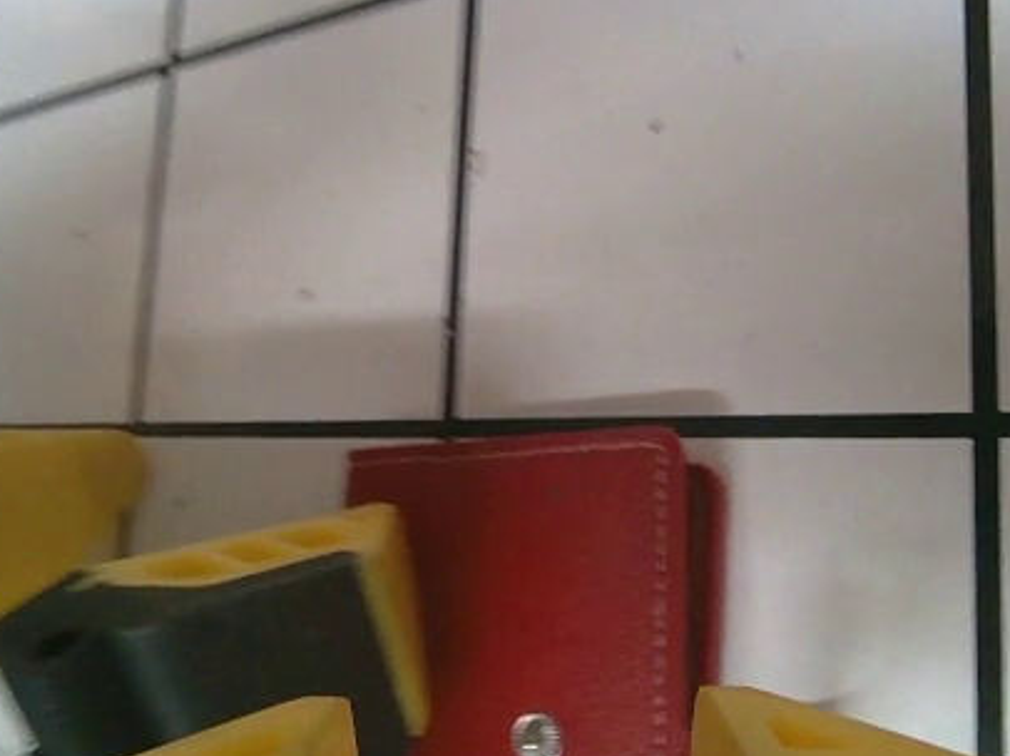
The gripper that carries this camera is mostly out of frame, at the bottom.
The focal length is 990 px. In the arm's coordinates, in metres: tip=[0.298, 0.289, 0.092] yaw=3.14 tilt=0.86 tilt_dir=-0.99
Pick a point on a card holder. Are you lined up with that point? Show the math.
Card holder: pixel (551, 573)
Where the gripper would land if it went straight down: (786, 685)
Offset right in the image ≈ -0.033 m
Offset up in the image ≈ 0.019 m
Image right, in the arm's axes = (cos(yaw), sin(yaw)) = (cos(3.14), sin(3.14)) = (-1.000, 0.002)
Image up, in the arm's axes = (-sin(yaw), cos(yaw)) = (-0.002, -1.000)
Move = offset right × image right + offset up × image up = -0.033 × (-1.000, 0.002) + 0.019 × (-0.002, -1.000) = (0.033, -0.019) m
Target = tip + move = (0.298, 0.289) + (0.033, -0.019) = (0.331, 0.270) m
Length of the move = √(0.033² + (-0.019)²) = 0.038 m
Lined up (within 0.02 m)? 0.038 ≥ 0.02, so no
